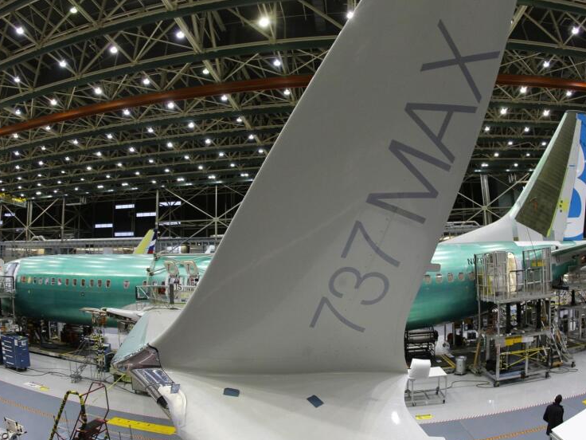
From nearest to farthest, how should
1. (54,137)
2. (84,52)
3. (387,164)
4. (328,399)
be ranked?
(387,164) < (328,399) < (84,52) < (54,137)

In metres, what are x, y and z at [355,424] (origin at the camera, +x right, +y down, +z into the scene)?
(0.42, 1.37, 2.24)

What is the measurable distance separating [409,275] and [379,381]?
35.3 inches

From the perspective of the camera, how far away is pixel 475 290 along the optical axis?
42.0ft

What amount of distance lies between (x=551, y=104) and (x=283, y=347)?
24.8m

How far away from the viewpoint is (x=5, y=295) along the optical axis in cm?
1541

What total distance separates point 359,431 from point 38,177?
43953 mm

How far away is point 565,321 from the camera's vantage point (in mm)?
15411

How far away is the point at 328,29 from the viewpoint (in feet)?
45.4

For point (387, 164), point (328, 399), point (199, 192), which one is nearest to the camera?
point (387, 164)

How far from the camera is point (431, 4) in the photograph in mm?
1822

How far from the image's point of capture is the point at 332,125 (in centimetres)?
198

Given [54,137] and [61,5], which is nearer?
[61,5]

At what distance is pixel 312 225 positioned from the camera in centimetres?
217

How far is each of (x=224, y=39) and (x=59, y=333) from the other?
18.3 meters

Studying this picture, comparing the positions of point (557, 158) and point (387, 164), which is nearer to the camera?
point (387, 164)

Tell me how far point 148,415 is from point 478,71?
36.1 feet

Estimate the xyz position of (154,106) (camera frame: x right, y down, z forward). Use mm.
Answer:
(-8703, -7092, 20739)

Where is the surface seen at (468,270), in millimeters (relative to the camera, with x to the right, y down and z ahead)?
(6586, 1903, 12686)

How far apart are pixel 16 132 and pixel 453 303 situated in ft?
84.3

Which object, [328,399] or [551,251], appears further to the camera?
[551,251]

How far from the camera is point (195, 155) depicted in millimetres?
28770

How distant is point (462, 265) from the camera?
41.6ft
